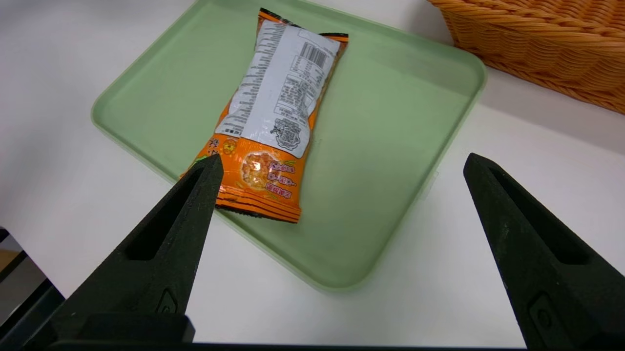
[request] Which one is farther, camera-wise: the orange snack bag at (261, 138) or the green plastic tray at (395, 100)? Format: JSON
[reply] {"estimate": "green plastic tray"}
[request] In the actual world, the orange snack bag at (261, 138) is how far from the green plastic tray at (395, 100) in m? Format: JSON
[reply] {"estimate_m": 0.142}
